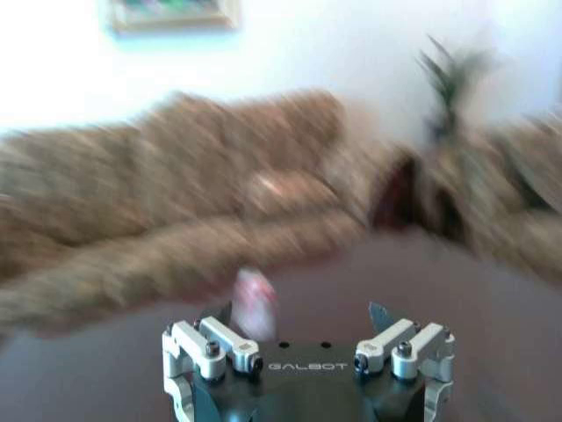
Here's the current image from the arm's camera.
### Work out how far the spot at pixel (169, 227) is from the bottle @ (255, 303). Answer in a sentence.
That's roughly 4.0 ft.

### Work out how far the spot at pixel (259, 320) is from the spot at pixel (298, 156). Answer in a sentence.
That's roughly 4.4 ft.

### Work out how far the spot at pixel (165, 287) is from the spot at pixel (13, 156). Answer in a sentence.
That's roughly 3.7 ft.

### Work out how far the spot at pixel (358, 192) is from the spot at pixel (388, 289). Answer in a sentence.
That's roughly 2.6 ft.

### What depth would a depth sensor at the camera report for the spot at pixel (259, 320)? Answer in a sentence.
The camera is 1.7 ft from the spot at pixel (259, 320).

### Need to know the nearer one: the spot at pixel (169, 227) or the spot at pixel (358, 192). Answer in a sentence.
That's the spot at pixel (358, 192).

